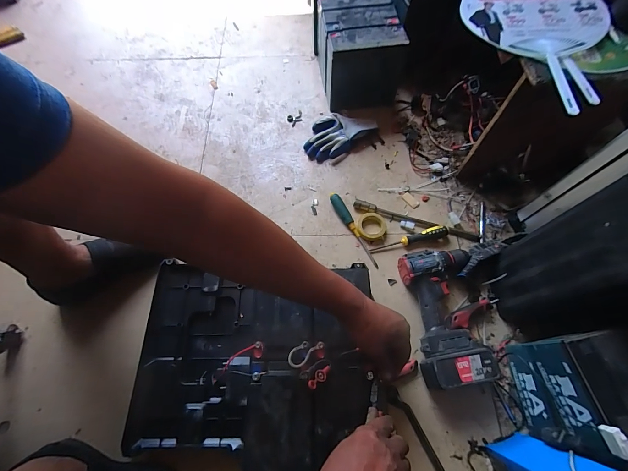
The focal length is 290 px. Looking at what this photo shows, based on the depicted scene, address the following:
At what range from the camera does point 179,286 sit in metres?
0.592

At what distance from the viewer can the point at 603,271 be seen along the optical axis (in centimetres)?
36.6

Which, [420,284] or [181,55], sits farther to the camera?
[181,55]

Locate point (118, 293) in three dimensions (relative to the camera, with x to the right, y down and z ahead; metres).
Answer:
(-0.407, 0.122, 0.612)

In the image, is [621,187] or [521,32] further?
[521,32]

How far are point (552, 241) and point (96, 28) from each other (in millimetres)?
1354

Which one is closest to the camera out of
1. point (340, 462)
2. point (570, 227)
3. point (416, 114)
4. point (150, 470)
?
point (340, 462)

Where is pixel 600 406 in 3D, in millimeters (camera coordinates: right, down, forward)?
(347, 207, 355)

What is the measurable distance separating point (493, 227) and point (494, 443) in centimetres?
41.2

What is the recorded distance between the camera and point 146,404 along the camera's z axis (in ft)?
1.662

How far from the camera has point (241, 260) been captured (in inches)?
12.98

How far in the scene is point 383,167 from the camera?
72.6cm

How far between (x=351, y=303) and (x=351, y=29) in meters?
0.633

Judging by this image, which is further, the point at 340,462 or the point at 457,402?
the point at 457,402

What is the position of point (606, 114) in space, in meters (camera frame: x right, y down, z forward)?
(0.527, -0.218, 0.527)

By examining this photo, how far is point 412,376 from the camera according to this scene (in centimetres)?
54.1

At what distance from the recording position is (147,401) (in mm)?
510

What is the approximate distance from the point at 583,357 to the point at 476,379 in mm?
150

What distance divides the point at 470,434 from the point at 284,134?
2.477 ft

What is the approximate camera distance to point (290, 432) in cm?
42.5

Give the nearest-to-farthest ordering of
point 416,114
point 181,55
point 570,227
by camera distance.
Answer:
point 570,227
point 416,114
point 181,55

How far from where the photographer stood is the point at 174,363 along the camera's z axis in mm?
542

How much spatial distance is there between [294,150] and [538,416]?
0.716 metres
